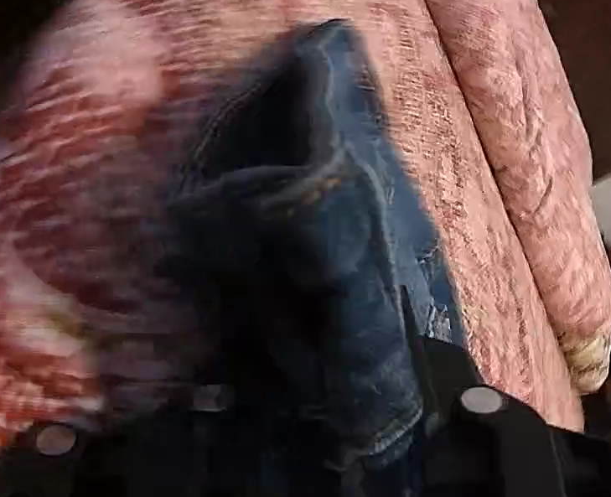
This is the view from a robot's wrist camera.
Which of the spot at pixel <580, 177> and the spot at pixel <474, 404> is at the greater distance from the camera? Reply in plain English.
Of the spot at pixel <580, 177> and the spot at pixel <474, 404>, the one sitting further away is the spot at pixel <580, 177>.

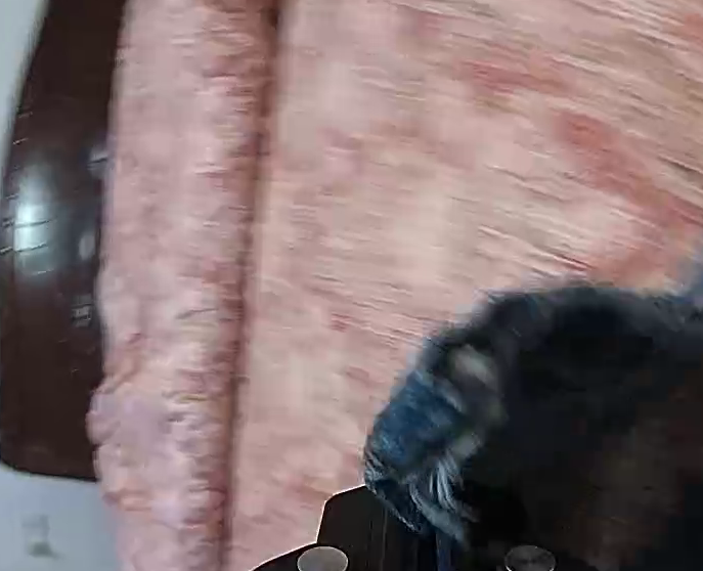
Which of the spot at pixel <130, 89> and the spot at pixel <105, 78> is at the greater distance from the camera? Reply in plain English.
Of the spot at pixel <130, 89> and the spot at pixel <105, 78>, the one sitting further away is the spot at pixel <105, 78>.

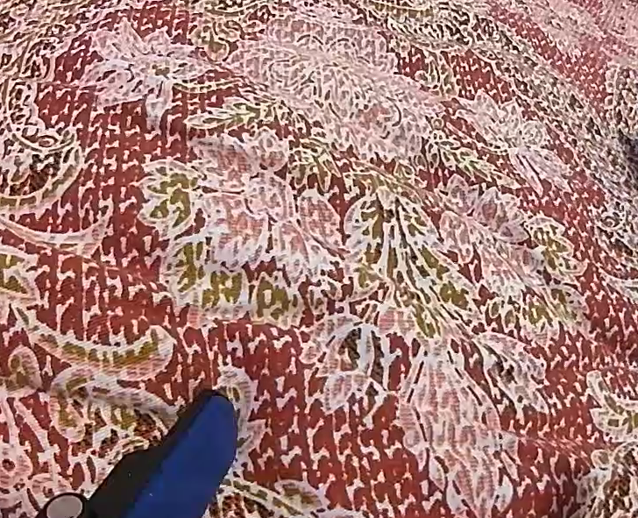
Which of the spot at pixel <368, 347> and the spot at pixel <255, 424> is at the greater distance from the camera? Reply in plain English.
Of the spot at pixel <368, 347> and the spot at pixel <255, 424>, the one sitting further away is the spot at pixel <368, 347>.

